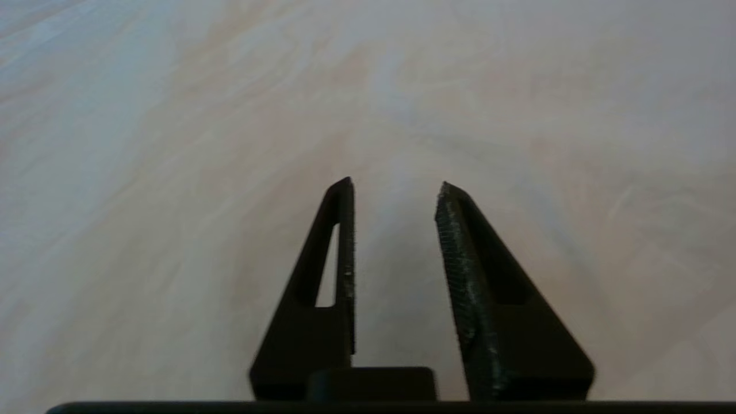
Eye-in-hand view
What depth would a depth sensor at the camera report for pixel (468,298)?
0.085 meters
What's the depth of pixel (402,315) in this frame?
0.139 meters
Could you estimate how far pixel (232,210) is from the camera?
0.150 meters
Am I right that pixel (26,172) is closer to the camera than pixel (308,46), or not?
yes
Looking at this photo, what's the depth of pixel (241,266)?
0.142 meters
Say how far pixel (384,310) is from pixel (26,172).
0.157 meters
